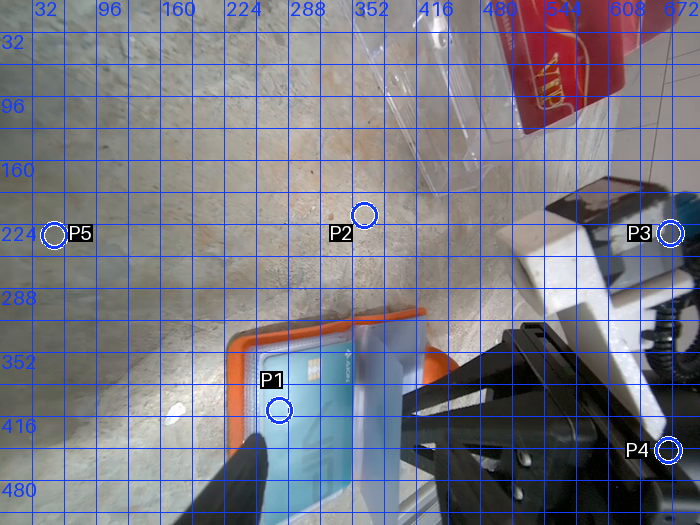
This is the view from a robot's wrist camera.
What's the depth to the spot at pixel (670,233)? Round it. 0.09 meters.
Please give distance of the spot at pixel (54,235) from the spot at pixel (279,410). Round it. 0.11 meters.
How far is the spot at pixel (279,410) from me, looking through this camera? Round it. 0.14 meters.
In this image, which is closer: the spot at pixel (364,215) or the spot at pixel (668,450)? The spot at pixel (668,450).
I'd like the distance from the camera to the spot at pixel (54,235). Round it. 0.10 meters.
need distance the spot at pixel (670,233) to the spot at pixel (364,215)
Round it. 0.13 meters.
